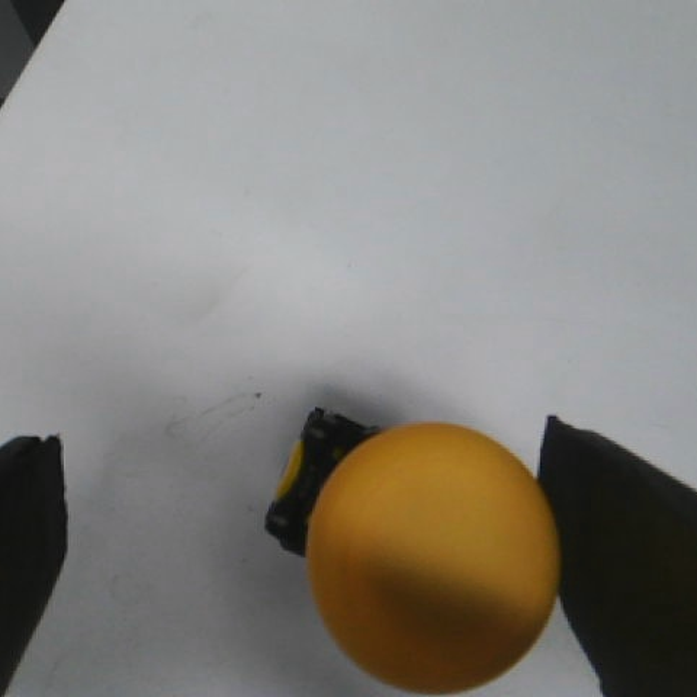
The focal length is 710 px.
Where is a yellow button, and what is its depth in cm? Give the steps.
Pixel: (434, 543)
Edge pixels: (308, 559), (558, 559)
Apparent size = 558 - 308 = 250 px
True size: about 3.8 cm
Distance from the camera = focal length * true size / apparent size = 710 * 3.8 / 250 = 10.8 cm
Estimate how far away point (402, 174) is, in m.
0.19
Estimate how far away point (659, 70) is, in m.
0.21
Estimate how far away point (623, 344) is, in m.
0.19
